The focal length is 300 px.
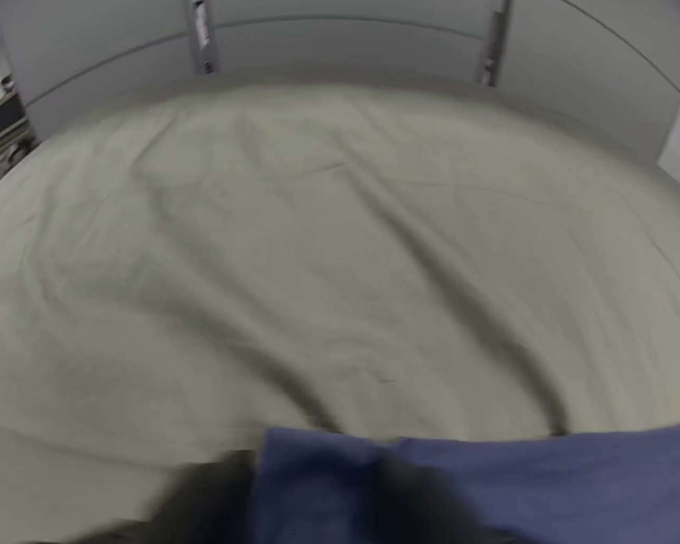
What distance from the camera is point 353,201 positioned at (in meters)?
0.191

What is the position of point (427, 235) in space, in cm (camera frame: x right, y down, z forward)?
(5.1, -2.2, 17.3)

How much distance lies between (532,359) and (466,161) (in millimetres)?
189

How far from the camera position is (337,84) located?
0.427m

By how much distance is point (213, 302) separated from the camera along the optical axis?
136 mm

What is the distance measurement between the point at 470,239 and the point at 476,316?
5.8cm

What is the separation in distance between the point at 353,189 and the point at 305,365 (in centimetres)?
12.8

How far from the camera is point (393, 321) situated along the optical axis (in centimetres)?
13.3

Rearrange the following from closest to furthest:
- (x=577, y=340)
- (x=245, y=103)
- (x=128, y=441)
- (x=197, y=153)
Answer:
(x=128, y=441) → (x=577, y=340) → (x=197, y=153) → (x=245, y=103)

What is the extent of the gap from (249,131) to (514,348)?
288 mm

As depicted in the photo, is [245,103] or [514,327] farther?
[245,103]

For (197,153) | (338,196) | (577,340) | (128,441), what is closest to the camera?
(128,441)

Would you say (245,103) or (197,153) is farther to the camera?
(245,103)

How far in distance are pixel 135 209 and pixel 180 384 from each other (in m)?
0.153

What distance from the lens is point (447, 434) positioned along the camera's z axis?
0.327ft

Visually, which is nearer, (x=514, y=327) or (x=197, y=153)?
(x=514, y=327)

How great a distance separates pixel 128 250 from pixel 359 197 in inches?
5.98

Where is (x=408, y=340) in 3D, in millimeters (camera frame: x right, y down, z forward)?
(30, 29, 126)

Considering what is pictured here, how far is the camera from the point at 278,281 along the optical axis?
0.145 metres

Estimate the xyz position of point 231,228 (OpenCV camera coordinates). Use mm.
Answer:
(-63, -27, 171)

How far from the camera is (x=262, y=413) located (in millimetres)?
103

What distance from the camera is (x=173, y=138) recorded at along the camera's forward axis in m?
0.281

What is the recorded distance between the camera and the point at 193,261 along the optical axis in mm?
153
